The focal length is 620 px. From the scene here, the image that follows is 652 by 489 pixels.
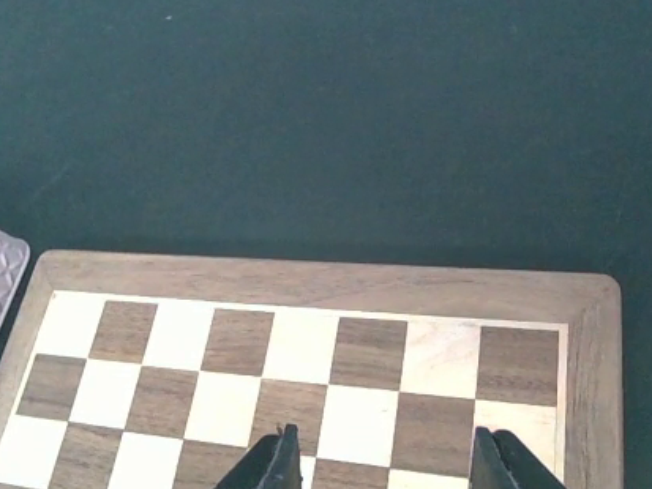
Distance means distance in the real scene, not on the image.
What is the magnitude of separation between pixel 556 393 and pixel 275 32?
273 mm

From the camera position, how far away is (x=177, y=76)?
1.304 feet

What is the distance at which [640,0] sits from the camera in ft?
1.036

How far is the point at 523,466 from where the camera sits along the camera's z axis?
0.245 feet

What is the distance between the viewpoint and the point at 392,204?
1.022ft

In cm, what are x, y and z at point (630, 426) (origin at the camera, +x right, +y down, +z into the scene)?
(12.2, 7.3, 23.7)

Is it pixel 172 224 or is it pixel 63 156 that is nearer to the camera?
pixel 172 224

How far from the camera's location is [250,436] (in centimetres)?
26.0

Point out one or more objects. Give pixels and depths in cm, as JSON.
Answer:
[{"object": "board", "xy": [341, 284], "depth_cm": 27.5}]

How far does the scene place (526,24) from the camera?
332 mm

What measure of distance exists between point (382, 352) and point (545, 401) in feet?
0.221

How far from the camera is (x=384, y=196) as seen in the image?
1.033ft

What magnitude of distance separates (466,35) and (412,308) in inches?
6.70

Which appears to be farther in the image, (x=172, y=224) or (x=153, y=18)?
(x=153, y=18)

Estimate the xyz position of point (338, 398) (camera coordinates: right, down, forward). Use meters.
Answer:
(0.005, 0.063, 0.254)

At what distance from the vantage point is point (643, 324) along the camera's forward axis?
0.251m

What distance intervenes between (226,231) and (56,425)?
12.4 cm

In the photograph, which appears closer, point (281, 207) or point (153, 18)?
point (281, 207)
